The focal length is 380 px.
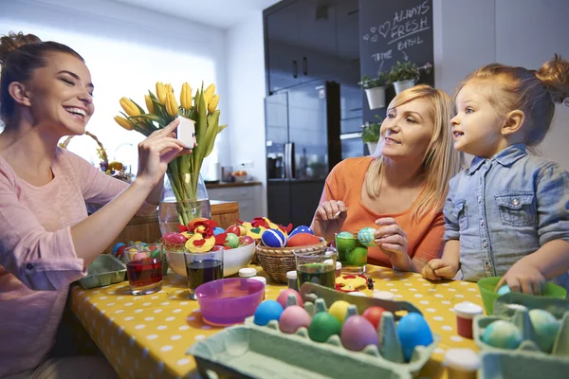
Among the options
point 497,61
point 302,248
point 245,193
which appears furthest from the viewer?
point 245,193

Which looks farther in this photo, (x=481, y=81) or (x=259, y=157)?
(x=259, y=157)

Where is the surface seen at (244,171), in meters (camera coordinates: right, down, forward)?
(-0.55, -0.25, 5.19)

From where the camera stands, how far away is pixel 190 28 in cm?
491

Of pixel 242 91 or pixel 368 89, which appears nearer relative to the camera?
pixel 368 89

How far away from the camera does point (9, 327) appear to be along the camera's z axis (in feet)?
3.32

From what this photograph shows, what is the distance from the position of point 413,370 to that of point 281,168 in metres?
4.19

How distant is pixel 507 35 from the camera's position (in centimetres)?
240

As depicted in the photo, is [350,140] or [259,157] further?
[259,157]

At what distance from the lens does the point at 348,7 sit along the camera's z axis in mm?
3832

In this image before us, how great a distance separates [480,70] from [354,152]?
2.77 meters

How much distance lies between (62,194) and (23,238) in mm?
332

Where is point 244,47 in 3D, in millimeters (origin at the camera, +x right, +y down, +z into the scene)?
(-535, -1881, 5070)

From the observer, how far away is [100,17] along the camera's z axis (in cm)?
421

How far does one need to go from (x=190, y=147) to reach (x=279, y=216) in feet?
11.6

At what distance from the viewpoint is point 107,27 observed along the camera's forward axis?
4.26m

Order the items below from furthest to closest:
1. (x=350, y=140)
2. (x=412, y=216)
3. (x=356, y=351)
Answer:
(x=350, y=140), (x=412, y=216), (x=356, y=351)

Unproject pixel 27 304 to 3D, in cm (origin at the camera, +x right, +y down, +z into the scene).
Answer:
(-69, 31, 102)

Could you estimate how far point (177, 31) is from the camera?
480 cm

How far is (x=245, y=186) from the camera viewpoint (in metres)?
4.80

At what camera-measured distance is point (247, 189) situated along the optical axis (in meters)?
4.84

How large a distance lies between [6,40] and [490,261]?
1511mm

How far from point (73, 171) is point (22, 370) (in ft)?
1.94
